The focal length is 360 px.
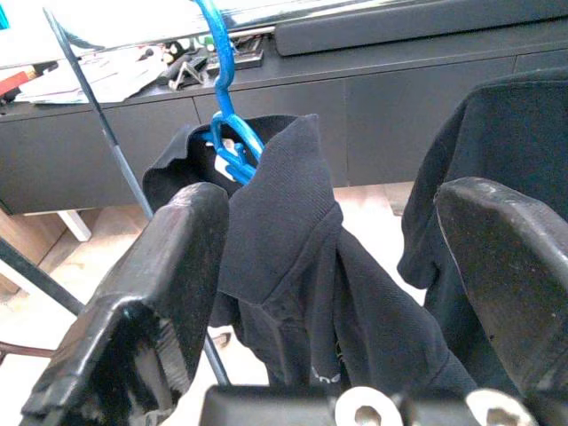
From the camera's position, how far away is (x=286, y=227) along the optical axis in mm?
160

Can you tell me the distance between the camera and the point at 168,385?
0.07 m

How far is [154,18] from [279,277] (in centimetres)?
14.4

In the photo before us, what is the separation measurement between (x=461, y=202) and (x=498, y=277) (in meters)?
0.02

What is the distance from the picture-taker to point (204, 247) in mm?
77

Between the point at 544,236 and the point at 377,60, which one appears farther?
the point at 377,60

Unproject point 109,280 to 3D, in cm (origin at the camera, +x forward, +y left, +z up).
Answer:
(6.1, 3.0, -1.2)

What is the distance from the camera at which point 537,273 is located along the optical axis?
0.07 meters

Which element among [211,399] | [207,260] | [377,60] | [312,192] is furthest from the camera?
[377,60]

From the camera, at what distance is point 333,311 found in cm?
18.1

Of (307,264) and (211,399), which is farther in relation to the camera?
(307,264)

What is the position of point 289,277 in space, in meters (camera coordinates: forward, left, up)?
(0.168, -0.003, -0.032)

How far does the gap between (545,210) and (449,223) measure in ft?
0.09

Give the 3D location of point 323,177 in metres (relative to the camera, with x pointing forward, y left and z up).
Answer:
(0.162, -0.018, 0.014)

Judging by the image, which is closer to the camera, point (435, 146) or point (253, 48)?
point (435, 146)

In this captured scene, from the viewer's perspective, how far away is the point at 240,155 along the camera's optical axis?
0.23 metres

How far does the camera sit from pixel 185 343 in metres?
0.07

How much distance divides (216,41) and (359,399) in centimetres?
17.7

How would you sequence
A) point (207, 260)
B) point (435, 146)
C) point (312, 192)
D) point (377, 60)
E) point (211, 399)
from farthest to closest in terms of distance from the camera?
point (377, 60)
point (435, 146)
point (312, 192)
point (207, 260)
point (211, 399)

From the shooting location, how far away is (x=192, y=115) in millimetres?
919

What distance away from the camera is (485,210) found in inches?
3.04

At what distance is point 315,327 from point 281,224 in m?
0.06
